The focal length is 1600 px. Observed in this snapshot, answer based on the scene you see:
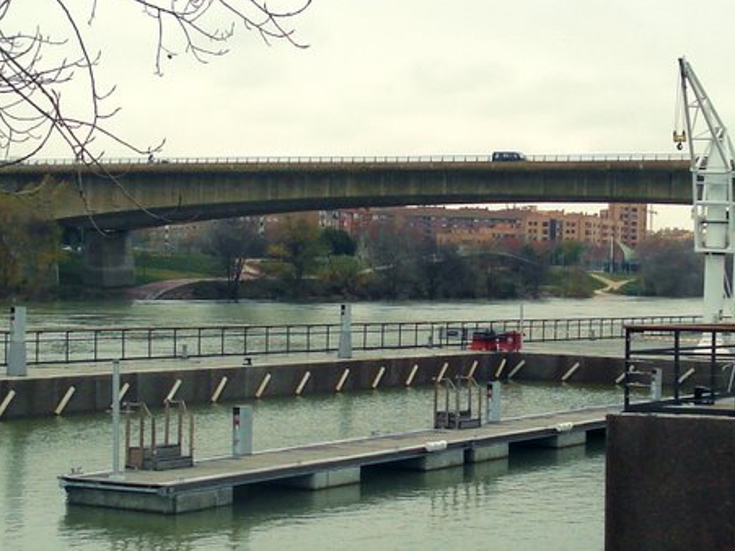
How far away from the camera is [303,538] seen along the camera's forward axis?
20.0m

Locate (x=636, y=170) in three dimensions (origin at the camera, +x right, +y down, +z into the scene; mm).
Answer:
(10187, -3974, 60544)

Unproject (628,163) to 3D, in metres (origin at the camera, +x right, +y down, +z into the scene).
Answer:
(9.84, -4.21, 60.34)

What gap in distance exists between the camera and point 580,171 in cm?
6125

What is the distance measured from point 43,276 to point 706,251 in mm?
33327

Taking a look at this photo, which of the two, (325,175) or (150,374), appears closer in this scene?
(150,374)

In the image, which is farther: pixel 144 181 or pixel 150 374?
pixel 144 181

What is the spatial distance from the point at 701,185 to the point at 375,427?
20.3 meters

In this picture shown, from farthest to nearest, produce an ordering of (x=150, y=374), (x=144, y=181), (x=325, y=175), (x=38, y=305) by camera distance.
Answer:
1. (x=38, y=305)
2. (x=325, y=175)
3. (x=144, y=181)
4. (x=150, y=374)

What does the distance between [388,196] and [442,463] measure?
99.8ft

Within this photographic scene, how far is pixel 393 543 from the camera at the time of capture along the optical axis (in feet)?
65.3

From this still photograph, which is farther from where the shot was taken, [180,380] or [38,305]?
[38,305]

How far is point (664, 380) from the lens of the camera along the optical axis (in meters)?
45.6

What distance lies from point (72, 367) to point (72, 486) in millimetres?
15424

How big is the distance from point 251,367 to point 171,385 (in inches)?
125

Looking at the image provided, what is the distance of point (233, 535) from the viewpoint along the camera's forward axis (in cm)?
2007

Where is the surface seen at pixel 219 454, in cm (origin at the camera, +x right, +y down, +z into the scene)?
(-254, 306, 2736)

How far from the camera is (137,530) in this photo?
20.2 m

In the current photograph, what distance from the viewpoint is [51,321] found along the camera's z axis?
59587 mm

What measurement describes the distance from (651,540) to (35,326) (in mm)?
43302

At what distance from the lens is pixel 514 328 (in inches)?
2325

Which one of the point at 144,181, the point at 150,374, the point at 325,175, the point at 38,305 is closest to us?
the point at 150,374

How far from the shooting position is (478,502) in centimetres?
2358
